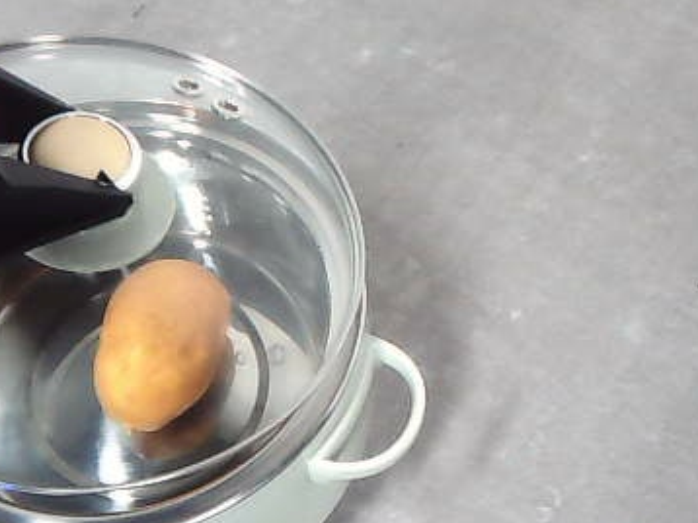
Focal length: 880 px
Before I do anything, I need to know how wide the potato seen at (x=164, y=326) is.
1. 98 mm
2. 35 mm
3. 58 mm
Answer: 3.
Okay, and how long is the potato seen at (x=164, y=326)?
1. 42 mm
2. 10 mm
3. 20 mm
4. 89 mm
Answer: 4.
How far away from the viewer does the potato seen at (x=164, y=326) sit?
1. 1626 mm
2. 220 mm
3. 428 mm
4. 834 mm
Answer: 3.
